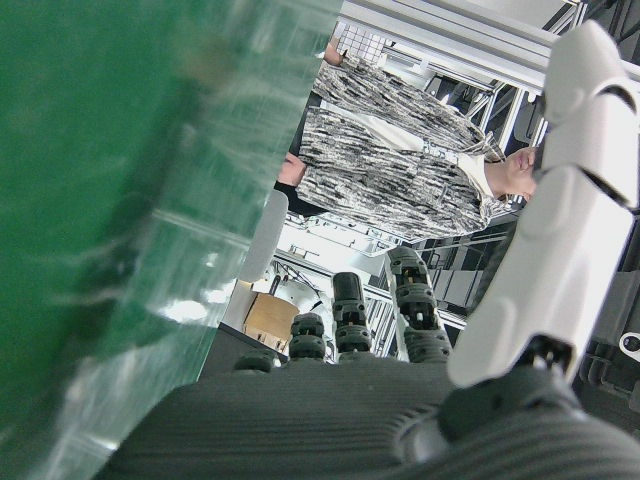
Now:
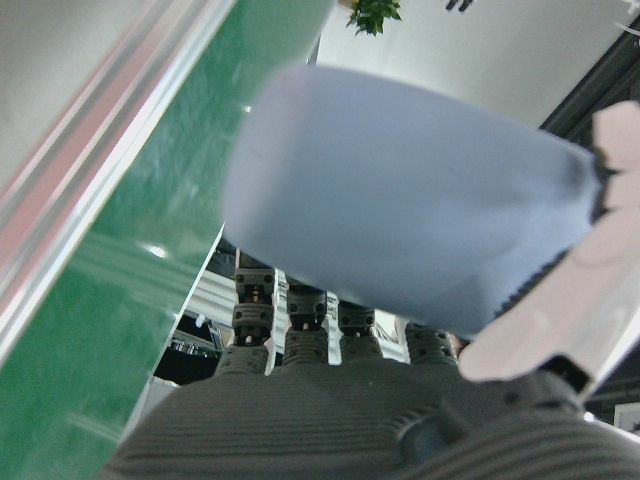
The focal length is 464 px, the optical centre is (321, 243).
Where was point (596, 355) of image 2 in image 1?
moved
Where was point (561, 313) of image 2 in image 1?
moved
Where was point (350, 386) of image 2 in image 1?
on the gripper
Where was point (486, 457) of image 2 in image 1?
on the gripper
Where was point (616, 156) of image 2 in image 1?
moved
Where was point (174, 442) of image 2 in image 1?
on the gripper
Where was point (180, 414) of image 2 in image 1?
on the gripper
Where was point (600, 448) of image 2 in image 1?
on the gripper
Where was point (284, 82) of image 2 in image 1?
out of view
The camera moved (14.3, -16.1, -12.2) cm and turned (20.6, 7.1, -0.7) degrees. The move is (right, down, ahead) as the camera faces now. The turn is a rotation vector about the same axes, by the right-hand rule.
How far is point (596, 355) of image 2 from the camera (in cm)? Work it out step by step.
In image 1: it moved, so can't triangulate
Estimated depth ≈ 9.9 cm
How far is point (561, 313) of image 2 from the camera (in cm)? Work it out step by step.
In image 1: it moved, so can't triangulate
Estimated depth ≈ 10.1 cm
